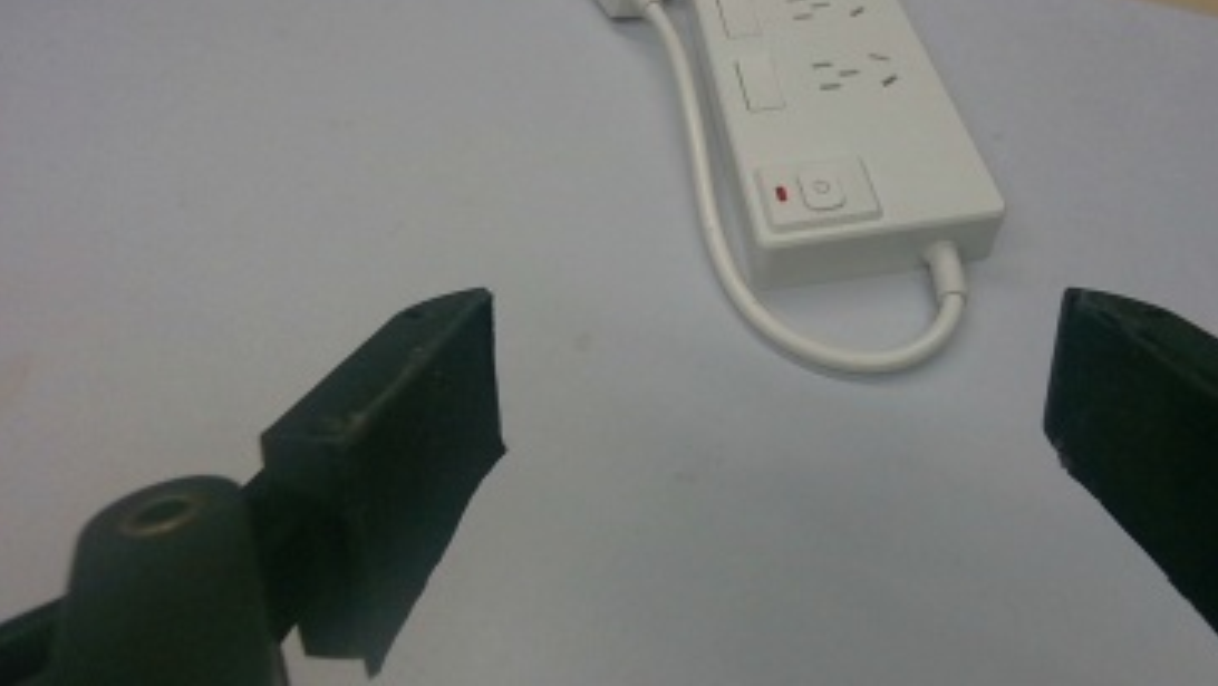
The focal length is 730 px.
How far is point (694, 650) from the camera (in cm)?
18.9
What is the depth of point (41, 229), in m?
0.274
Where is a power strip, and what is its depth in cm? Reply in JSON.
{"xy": [864, 185], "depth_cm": 24.6}
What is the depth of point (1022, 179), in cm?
28.4
